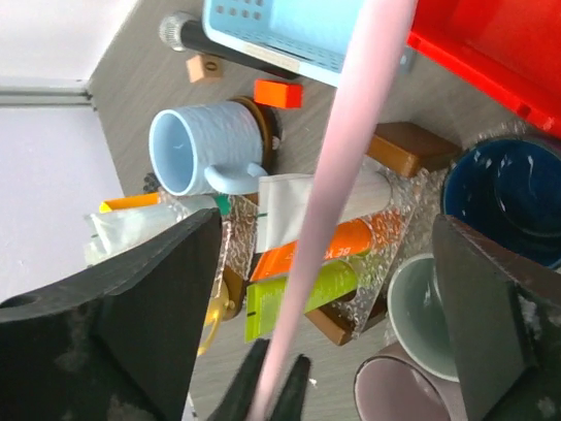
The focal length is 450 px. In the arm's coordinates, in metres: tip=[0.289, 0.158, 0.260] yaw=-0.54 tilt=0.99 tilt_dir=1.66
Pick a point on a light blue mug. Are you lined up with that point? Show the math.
Light blue mug: at (203, 137)
Spot straight below the gripper: (323, 225)
Error right in the picture ≈ -0.294 m
Error up in the picture ≈ 0.012 m
Picture right, in the arm's axes = (cos(yaw), sin(yaw)) = (cos(-0.54), sin(-0.54)) = (0.858, -0.514)
Picture up, in the arm's axes = (-sin(yaw), cos(yaw)) = (0.514, 0.858)
Move = error right × picture right + error up × picture up = -0.294 × (0.858, -0.514) + 0.012 × (0.514, 0.858) = (-0.246, 0.161) m
New position = tip + move = (0.289, 0.158) + (-0.246, 0.161) = (0.043, 0.319) m
Length of the move = √((-0.246)² + 0.161²) = 0.294 m
Lined up (within 0.02 m)? 0.294 ≥ 0.02, so no
